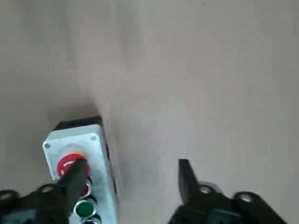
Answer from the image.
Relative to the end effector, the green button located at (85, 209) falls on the left.
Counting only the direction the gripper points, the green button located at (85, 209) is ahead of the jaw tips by 10 cm.
